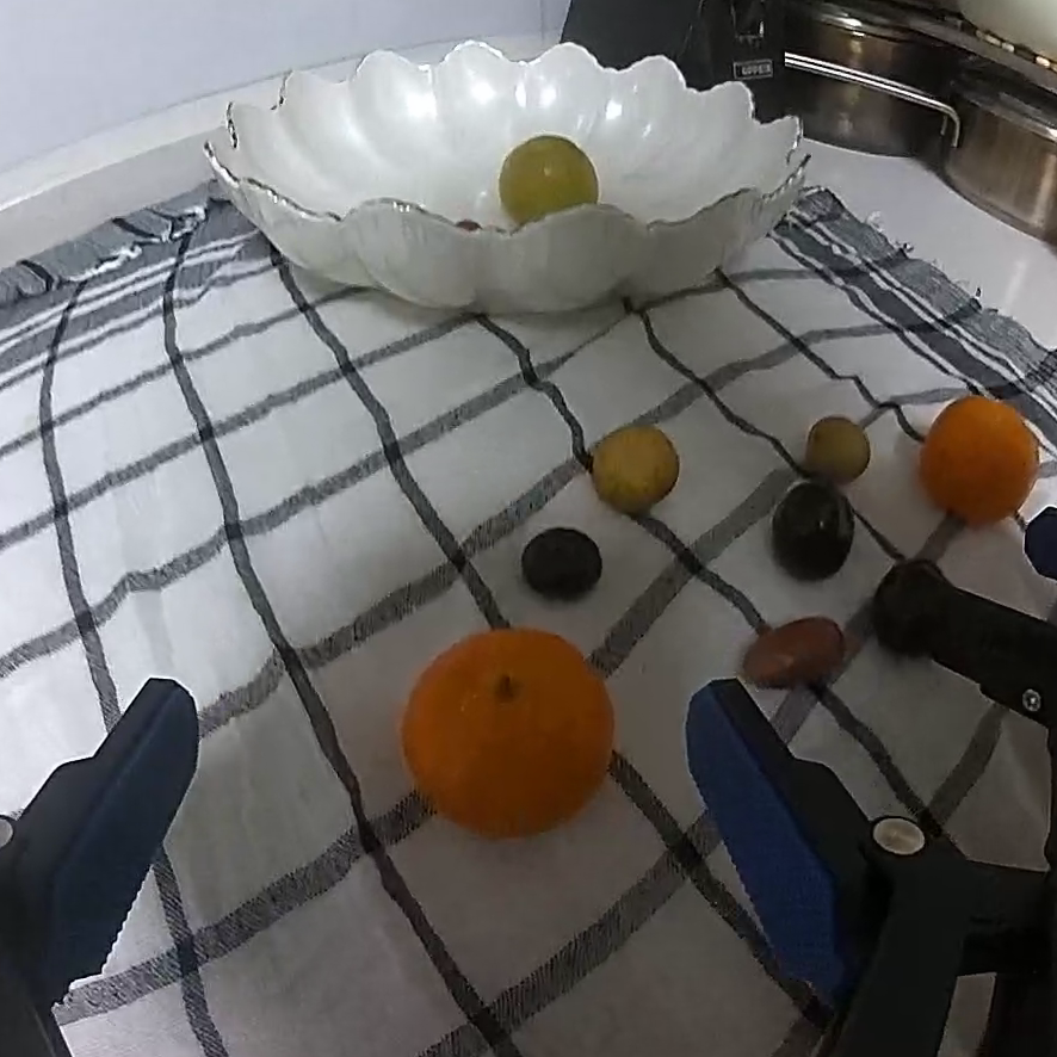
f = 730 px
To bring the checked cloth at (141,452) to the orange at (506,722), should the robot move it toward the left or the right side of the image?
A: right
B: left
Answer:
A
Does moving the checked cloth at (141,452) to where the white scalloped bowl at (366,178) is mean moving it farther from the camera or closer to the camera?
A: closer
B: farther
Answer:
B
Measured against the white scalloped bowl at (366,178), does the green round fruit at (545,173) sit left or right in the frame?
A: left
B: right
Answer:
B
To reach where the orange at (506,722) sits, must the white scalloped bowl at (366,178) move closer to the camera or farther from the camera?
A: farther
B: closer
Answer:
B
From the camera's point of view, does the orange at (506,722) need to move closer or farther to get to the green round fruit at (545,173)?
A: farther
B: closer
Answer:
A
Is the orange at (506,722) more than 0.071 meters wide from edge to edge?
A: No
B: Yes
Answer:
A
